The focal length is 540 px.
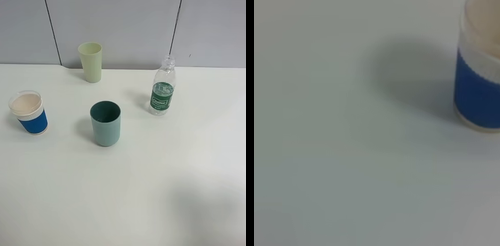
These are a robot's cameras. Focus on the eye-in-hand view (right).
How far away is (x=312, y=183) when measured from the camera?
366 millimetres

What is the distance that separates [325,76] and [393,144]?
0.084m

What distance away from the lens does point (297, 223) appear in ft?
1.130

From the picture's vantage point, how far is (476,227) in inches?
13.89

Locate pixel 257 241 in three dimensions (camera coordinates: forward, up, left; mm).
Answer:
(334, -75, 75)

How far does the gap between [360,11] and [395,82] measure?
85 mm

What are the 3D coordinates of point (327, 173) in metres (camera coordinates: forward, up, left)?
(0.372, -0.035, 0.035)

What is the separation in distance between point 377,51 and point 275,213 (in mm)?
171

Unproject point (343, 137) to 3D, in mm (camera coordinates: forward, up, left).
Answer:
(394, -10, 25)

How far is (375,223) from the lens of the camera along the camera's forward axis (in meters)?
0.349

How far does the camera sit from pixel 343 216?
0.351 meters

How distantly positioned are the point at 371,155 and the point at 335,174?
31 mm

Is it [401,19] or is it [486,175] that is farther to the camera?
[401,19]

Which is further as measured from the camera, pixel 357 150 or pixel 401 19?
pixel 401 19

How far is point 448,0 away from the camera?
0.492 metres

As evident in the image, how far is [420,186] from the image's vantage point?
14.59 inches

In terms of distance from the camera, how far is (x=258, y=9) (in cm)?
47.5

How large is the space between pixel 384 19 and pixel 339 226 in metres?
0.205

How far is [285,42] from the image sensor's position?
452 millimetres

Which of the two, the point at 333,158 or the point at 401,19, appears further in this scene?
the point at 401,19

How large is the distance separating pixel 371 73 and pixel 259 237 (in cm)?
16.6
